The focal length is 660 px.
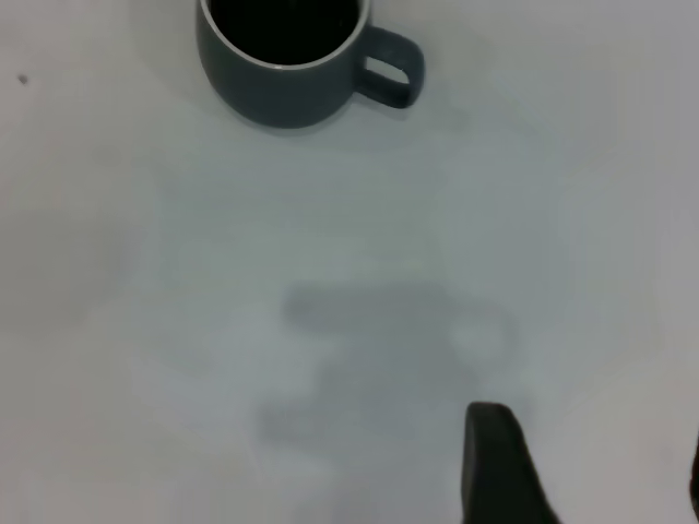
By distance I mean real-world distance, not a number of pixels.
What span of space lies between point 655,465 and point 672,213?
16.0 centimetres

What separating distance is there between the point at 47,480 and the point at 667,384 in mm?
373

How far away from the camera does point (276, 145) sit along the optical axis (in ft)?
1.320

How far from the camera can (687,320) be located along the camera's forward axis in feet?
1.404

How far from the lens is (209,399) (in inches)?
15.11

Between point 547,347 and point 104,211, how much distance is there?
0.278m

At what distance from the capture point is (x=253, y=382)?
1.273ft

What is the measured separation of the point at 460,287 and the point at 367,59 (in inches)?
5.99

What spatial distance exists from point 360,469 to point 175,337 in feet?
0.437

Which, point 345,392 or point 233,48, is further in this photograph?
point 345,392

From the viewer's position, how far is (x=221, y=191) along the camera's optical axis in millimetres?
395

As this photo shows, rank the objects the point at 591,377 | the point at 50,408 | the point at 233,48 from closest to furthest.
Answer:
the point at 233,48, the point at 50,408, the point at 591,377

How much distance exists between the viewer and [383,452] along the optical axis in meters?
0.395

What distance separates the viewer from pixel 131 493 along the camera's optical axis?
374mm

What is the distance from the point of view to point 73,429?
37.3cm

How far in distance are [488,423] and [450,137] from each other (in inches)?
12.76

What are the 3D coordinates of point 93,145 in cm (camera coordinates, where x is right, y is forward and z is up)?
(-14.5, 38.8, 7.1)

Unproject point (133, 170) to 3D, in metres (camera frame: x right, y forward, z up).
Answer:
(-0.122, 0.390, 0.057)

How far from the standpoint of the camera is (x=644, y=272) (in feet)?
1.399

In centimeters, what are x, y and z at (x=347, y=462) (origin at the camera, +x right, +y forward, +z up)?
(0.3, 39.2, -11.5)

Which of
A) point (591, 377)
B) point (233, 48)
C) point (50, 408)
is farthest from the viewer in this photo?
point (591, 377)

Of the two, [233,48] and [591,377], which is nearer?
[233,48]
